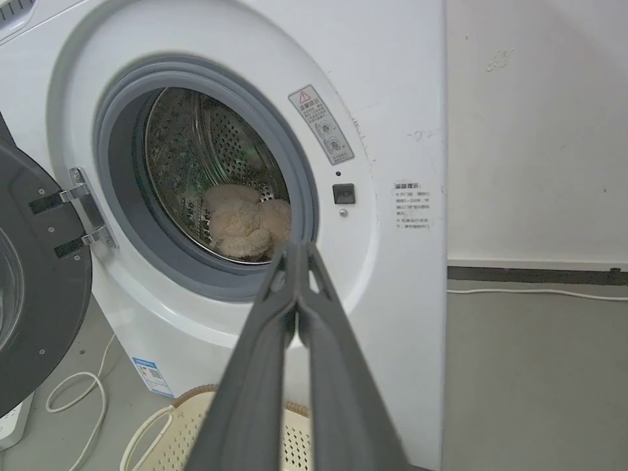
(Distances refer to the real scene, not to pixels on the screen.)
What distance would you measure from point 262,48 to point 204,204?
0.439 metres

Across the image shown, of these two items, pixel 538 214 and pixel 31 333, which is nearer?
pixel 31 333

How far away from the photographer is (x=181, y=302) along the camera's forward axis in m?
0.531

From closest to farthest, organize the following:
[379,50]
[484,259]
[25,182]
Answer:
[379,50] < [25,182] < [484,259]

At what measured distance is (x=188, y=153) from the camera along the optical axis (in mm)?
585

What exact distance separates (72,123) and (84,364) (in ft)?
2.508

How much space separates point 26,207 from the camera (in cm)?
40.7

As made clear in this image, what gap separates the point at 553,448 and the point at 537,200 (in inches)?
19.91

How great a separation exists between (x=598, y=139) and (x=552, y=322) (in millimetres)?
404

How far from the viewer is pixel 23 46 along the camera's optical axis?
36.6cm

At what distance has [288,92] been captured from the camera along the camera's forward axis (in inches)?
12.14

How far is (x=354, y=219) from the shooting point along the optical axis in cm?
35.0

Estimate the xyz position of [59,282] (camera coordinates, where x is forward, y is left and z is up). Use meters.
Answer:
(0.453, 0.388, -0.072)

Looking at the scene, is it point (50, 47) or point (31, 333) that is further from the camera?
point (31, 333)

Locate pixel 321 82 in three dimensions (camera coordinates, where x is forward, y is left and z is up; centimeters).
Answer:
(29.2, -0.6, 14.0)

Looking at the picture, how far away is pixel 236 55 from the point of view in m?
0.306

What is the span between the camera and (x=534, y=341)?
2.342 ft

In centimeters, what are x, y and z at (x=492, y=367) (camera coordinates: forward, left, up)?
(67.7, -36.2, -26.9)

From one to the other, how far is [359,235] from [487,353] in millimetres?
540

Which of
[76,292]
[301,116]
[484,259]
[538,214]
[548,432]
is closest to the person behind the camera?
[301,116]

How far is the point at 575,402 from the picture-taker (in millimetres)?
585

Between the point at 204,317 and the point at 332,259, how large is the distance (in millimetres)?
273

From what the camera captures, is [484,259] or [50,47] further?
[484,259]
